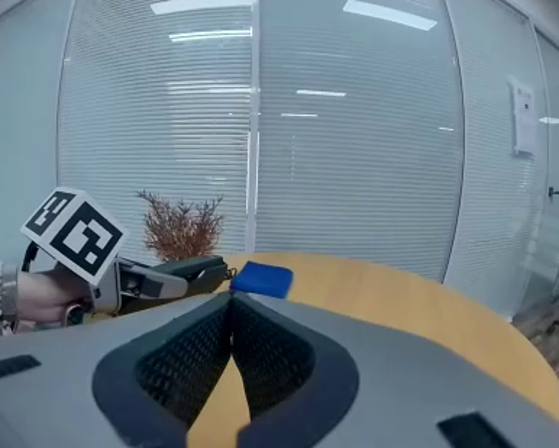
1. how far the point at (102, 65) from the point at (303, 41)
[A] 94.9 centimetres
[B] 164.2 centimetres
[A] 94.9 centimetres
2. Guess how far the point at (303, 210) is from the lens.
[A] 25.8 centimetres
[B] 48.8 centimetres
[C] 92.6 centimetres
[C] 92.6 centimetres
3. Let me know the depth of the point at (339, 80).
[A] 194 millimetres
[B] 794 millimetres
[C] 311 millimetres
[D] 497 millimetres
[B] 794 millimetres
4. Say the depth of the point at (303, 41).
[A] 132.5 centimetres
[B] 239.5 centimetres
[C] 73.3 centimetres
[C] 73.3 centimetres
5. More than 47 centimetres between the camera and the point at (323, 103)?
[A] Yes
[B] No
[A] Yes
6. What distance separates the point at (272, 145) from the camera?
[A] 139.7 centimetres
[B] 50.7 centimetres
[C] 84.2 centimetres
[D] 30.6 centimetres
[C] 84.2 centimetres
